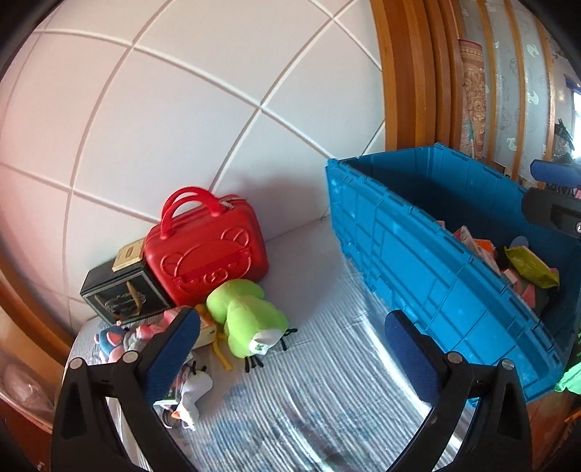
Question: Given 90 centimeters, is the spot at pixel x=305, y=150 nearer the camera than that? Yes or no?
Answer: yes

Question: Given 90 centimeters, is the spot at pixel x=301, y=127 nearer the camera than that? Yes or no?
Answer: yes

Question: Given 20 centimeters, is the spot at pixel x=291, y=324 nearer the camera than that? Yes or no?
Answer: no

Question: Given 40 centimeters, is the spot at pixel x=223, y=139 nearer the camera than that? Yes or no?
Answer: no

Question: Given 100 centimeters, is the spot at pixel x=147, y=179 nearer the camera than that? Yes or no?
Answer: yes

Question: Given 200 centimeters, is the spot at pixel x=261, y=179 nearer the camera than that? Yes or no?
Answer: yes

